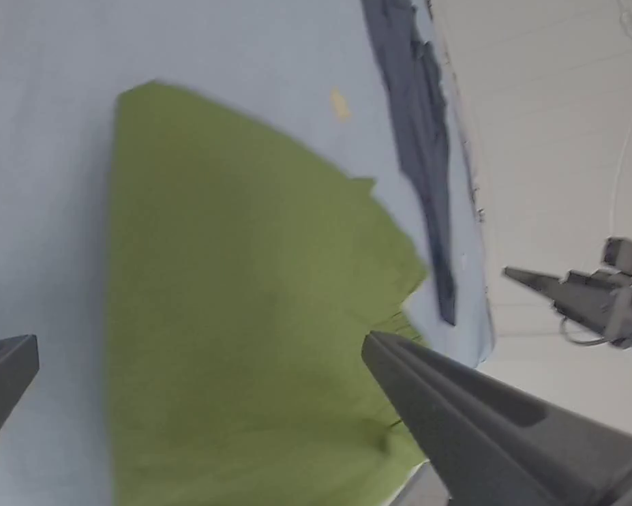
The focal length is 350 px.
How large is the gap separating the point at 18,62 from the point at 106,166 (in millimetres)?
62

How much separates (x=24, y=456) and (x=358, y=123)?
0.376 meters

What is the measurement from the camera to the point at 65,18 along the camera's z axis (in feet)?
0.361

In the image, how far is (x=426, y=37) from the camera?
0.789 metres

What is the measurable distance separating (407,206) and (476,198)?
54.5 cm

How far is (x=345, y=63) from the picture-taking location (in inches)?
14.21

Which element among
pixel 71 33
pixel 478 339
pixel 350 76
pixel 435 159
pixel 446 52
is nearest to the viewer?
pixel 71 33

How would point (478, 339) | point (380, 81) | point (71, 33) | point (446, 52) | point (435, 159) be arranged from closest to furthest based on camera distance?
1. point (71, 33)
2. point (380, 81)
3. point (435, 159)
4. point (478, 339)
5. point (446, 52)

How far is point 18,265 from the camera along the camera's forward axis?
0.102 m

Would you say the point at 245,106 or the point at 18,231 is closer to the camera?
the point at 18,231

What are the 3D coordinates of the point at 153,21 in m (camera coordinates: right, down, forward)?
(-0.085, -0.129, 0.153)

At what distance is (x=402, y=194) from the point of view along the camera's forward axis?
45.2 centimetres

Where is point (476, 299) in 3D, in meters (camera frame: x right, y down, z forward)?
(0.359, 0.109, 0.808)

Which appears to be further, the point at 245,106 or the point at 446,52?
the point at 446,52

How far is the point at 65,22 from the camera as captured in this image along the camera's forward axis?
110 millimetres

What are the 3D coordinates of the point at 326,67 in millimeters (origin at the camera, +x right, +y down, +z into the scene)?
(19, -177, 321)

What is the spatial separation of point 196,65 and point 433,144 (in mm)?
505

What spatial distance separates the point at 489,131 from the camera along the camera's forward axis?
894 millimetres

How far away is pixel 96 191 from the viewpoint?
13.0 centimetres

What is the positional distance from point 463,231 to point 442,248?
0.858 ft

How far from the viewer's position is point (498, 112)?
2.880 ft

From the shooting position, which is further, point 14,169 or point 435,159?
point 435,159

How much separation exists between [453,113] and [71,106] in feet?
3.031
